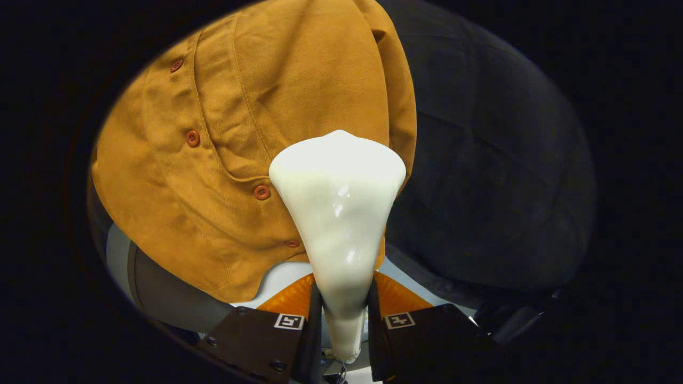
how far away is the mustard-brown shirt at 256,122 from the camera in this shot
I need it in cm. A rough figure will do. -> 12 centimetres
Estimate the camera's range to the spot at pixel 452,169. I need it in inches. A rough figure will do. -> 18 inches
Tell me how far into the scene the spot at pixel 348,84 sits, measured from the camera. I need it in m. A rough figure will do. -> 0.13 metres
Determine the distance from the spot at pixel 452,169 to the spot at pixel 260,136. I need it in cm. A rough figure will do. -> 53 centimetres
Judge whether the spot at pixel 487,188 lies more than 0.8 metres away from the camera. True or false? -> false
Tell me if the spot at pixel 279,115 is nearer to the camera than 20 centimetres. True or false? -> true
